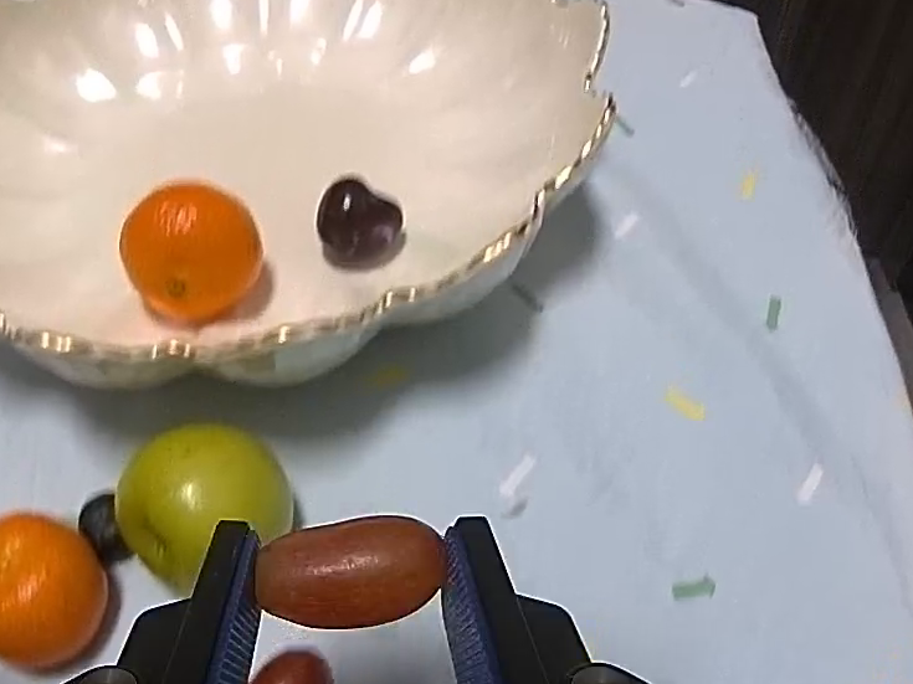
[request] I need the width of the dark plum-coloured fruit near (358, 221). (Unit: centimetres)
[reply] The physical width of the dark plum-coloured fruit near (358, 221) comes out to 3.0cm.
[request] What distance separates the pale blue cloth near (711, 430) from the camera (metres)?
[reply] Relative to the camera, the pale blue cloth near (711, 430) sits at a depth of 0.227m.
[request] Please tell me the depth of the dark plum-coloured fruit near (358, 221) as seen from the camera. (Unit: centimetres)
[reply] Measured from the camera, the dark plum-coloured fruit near (358, 221) is 26.1cm away.
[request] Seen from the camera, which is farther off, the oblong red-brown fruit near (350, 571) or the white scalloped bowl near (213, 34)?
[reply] Of the two, the oblong red-brown fruit near (350, 571) and the white scalloped bowl near (213, 34), the farther is the white scalloped bowl.
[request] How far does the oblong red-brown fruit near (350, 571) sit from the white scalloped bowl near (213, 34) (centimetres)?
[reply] The actual distance between the white scalloped bowl near (213, 34) and the oblong red-brown fruit near (350, 571) is close to 31.6cm.
